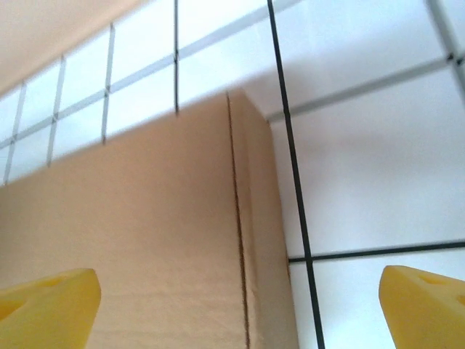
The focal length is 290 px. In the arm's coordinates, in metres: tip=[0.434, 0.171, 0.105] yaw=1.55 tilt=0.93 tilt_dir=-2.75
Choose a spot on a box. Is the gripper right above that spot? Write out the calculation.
Box: pixel (145, 239)
Where the gripper would land: (314, 283)
Gap right in the image ~ -0.085 m
Gap up in the image ~ 0.026 m
Image right, in the arm's axes = (cos(yaw), sin(yaw)) = (cos(1.55), sin(1.55)) = (0.021, 1.000)
Image up, in the arm's axes = (-sin(yaw), cos(yaw)) = (-1.000, 0.021)
Move = gap right * image right + gap up * image up = -0.085 * (0.021, 1.000) + 0.026 * (-1.000, 0.021) = (-0.028, -0.084) m
Target = tip + move = (0.434, 0.171) + (-0.028, -0.084) = (0.406, 0.087) m
Distance to move = sqrt((-0.028)**2 + (-0.084)**2) = 0.089 m
Lined up (within 0.02 m)? 0.089 >= 0.02, so no
